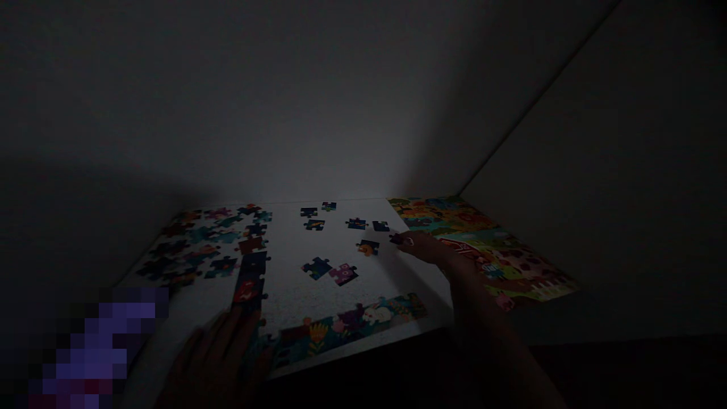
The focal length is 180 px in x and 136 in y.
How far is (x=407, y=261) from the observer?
1.323 ft

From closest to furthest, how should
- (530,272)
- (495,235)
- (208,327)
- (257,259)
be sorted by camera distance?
(208,327) < (257,259) < (530,272) < (495,235)

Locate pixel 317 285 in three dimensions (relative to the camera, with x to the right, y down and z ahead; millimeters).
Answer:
(-82, 201, 335)

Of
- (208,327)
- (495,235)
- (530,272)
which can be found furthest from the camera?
(495,235)

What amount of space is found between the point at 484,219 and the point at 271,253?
65.7 cm

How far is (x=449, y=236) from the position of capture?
0.502m

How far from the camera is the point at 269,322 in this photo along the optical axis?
0.897 feet

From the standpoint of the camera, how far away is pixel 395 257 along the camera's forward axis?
0.410 metres

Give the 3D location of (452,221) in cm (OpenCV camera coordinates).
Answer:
(29.4, 7.0, 56.4)

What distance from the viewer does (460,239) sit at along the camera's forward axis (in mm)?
498

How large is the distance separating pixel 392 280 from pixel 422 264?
89 millimetres

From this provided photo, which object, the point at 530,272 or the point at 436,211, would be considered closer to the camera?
the point at 530,272

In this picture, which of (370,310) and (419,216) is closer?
(370,310)

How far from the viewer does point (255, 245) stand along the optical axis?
0.395 m

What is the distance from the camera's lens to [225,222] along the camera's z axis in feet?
1.472

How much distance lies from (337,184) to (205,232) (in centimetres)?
37.7

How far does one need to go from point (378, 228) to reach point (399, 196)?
0.756 ft

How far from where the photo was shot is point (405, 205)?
615 millimetres

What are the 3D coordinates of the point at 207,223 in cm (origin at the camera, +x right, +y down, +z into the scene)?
(-38.2, 5.9, 44.0)

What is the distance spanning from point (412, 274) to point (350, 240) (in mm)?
169

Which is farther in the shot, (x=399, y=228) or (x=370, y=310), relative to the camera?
(x=399, y=228)

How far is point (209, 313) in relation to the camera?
0.272m

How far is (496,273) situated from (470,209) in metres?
0.335
